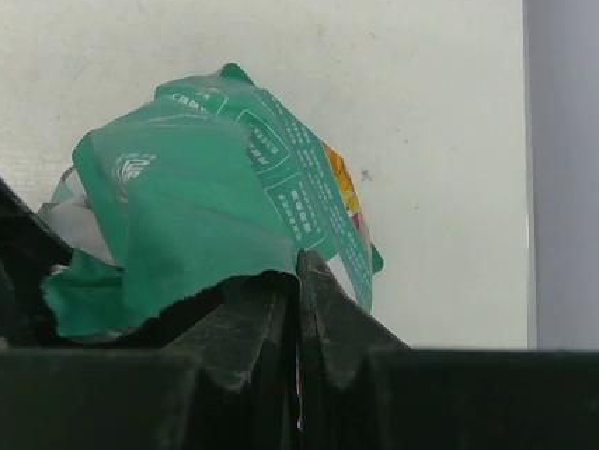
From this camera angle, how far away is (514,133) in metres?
0.573

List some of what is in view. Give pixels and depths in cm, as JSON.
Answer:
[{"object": "pouch", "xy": [211, 208], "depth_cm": 14.5}]

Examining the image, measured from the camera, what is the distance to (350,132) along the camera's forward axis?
1.697 feet

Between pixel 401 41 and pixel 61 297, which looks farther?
pixel 401 41

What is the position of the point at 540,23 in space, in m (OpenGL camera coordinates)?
(0.269, 0.224, -0.595)

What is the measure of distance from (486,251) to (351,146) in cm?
17.4

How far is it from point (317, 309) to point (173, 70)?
416 millimetres

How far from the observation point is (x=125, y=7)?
46.3 cm

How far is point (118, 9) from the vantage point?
0.462 meters

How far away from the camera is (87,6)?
0.455m

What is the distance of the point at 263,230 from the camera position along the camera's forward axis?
144mm

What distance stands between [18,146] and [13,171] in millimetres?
21

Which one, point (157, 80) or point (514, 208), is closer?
point (157, 80)

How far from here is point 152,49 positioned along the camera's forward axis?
0.468 meters

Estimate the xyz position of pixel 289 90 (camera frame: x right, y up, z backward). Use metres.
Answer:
(-0.009, 0.124, -0.503)

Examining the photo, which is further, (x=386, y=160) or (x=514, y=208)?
(x=514, y=208)

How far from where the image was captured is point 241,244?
13.7 centimetres

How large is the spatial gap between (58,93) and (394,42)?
0.316 m
